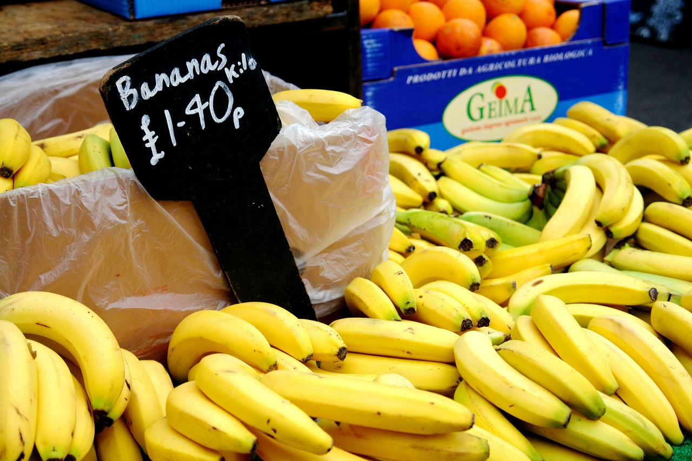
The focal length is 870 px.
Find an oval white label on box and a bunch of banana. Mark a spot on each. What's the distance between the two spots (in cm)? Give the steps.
Oval white label on box: at (499, 107), depth ≈ 150.3 cm
Bunch of banana: at (320, 101), depth ≈ 100.8 cm
Gap across the image ≈ 30.2 cm
Depth gap = 150.3 − 100.8 = 49.5 cm
Straight-line distance = √(gap across the image² + depth gap²) = √(30.2² + 49.5²) = 58.0 cm
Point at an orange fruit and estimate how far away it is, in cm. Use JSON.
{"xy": [458, 39], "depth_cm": 142.6}
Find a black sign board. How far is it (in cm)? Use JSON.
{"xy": [210, 149], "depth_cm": 85.8}
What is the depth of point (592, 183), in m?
1.122
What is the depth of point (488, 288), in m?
1.029
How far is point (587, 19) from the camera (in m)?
1.503
